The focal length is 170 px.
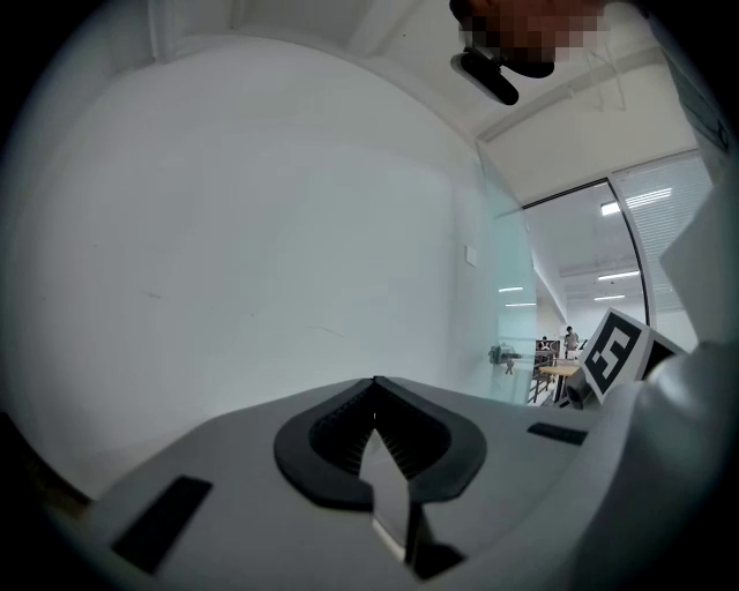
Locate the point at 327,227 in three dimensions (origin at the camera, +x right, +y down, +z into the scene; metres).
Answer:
(-0.118, -0.181, 0.449)

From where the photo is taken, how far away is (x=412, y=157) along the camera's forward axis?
0.66m

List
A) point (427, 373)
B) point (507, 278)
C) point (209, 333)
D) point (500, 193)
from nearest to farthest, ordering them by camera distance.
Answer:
point (209, 333), point (427, 373), point (507, 278), point (500, 193)

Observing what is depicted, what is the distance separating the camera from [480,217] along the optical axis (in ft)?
2.89

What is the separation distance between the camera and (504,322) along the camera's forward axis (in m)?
0.76

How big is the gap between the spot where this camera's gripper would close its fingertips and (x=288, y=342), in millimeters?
338

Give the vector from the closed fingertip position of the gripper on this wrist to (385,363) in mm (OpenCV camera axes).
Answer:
(34, 148, 380)

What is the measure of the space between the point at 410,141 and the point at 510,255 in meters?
0.86

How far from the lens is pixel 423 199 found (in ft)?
2.12

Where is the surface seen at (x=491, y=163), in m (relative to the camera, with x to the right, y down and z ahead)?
(0.865, -0.944, 0.927)

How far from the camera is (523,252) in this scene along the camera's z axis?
1.03 metres

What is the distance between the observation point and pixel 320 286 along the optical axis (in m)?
0.43

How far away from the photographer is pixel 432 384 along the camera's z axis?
56.9 centimetres

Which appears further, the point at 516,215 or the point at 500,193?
the point at 516,215

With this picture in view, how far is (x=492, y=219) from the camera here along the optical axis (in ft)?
2.68

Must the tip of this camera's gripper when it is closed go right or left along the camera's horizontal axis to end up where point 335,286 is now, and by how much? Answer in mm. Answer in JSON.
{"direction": "left", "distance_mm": 99}

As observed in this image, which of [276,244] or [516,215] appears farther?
[516,215]

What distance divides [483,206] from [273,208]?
115.2 centimetres

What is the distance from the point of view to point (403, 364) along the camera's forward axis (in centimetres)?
52.0

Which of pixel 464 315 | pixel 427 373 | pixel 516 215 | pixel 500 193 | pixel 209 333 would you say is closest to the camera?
pixel 209 333

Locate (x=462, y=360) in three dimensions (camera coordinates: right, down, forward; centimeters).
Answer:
(38.7, 28.2, 66.3)

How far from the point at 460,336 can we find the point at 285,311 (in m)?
0.65

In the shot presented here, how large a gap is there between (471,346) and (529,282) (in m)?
0.86

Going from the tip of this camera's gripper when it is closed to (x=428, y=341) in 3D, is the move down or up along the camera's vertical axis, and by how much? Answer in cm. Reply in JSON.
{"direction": "down", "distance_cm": 11.0}

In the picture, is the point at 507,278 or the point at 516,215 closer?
the point at 507,278

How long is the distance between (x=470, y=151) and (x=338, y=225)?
136.7 cm

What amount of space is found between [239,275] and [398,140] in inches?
32.92
